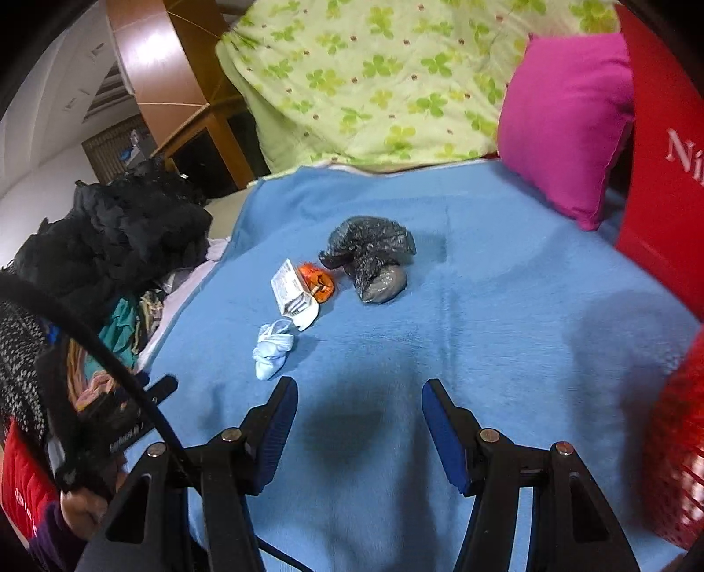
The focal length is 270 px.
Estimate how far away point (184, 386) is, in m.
0.324
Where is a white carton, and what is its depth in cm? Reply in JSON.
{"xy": [292, 296], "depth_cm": 32.9}
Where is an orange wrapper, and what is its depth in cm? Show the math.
Position in the image: (317, 281)
Endpoints: (306, 288), (328, 272)
Size in the image = sqrt((328 - 306)^2 + (288 - 272)^2) = 27 px
Actual size ≈ 3.4 cm
Depth = focal length * actual size / size in the image = 270 * 3.4 / 27 = 34.0 cm
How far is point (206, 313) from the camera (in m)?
0.443
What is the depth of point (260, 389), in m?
0.276
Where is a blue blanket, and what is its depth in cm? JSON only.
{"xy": [484, 308], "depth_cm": 24.4}
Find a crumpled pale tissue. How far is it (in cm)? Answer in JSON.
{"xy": [272, 347], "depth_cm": 28.0}
